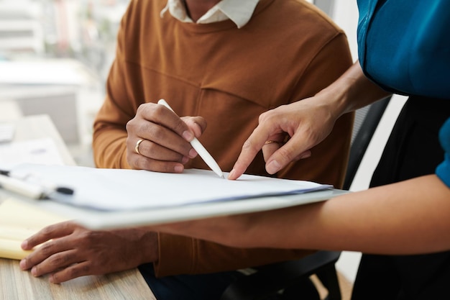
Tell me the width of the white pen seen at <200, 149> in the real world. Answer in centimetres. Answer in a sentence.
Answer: The width of the white pen seen at <200, 149> is 0.9 cm.
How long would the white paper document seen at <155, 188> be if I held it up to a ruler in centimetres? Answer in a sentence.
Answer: A ruler laid along the white paper document seen at <155, 188> would read about 27.2 cm.
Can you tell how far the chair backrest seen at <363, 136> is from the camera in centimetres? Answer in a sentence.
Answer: The camera sees the chair backrest seen at <363, 136> at a depth of 81.8 cm.
